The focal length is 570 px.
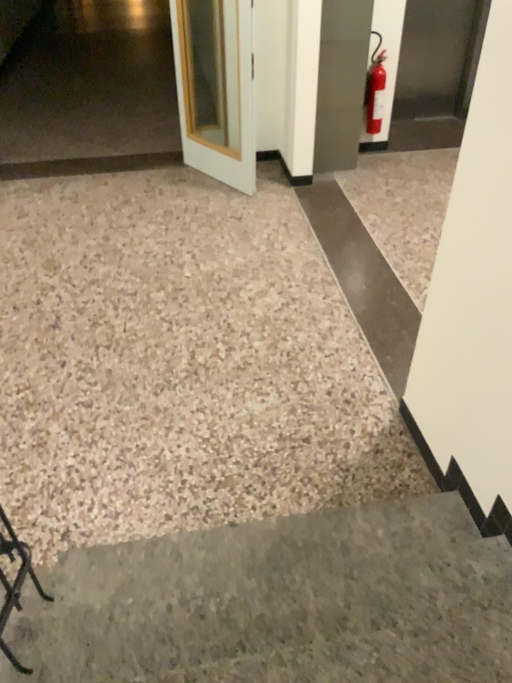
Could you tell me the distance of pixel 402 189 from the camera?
4.94 metres

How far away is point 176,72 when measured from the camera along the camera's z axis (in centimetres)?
484

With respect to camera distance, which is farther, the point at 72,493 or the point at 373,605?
the point at 72,493

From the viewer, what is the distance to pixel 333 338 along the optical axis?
10.9 ft

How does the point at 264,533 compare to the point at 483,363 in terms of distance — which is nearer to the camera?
the point at 483,363

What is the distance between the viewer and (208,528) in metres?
2.33

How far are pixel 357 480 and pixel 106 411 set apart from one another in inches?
50.9

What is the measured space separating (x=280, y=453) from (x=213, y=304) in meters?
1.26

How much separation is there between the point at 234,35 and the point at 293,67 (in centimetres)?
53

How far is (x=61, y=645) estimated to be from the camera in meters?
1.74

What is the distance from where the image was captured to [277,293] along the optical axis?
3.70 metres

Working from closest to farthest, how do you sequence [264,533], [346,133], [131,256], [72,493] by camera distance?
1. [264,533]
2. [72,493]
3. [131,256]
4. [346,133]

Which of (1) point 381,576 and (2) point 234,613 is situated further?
(1) point 381,576

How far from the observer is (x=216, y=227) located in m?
4.39

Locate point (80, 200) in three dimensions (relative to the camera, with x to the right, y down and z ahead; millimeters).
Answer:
(-1453, -1113, 4754)

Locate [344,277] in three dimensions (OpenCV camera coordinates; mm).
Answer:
(595, -379, 3820)

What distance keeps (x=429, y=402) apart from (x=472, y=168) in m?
1.05

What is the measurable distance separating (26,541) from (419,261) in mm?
2965

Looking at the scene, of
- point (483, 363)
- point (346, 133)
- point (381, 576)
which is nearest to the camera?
point (381, 576)

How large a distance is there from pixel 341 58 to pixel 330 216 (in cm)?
120

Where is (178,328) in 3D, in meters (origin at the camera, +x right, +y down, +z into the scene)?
(-0.46, -0.04, 3.44)

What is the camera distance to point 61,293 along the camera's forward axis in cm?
372

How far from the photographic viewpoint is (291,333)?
338 cm
